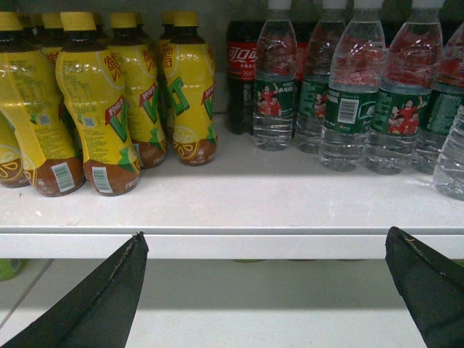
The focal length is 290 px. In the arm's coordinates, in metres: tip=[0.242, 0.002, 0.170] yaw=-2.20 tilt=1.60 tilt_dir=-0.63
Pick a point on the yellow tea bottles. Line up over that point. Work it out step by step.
Yellow tea bottles: at (101, 101)
Where the gripper would land: below the picture
Offset right in the picture: about -0.152 m
Offset up in the picture: about 0.236 m
Picture right, in the arm's axes = (cos(yaw), sin(yaw)) = (cos(-2.20), sin(-2.20)) = (-0.589, -0.808)
Picture up, in the arm's axes = (-sin(yaw), cos(yaw)) = (0.808, -0.589)
Move = offset right * picture right + offset up * picture up = -0.152 * (-0.589, -0.808) + 0.236 * (0.808, -0.589) = (0.280, -0.016) m
New position = tip + move = (0.242, 0.002) + (0.280, -0.016) = (0.522, -0.014) m
Distance to move = sqrt(0.280^2 + (-0.016)^2) = 0.280 m
Lined up to begin with (within 0.02 m)? 0.280 >= 0.02, so no
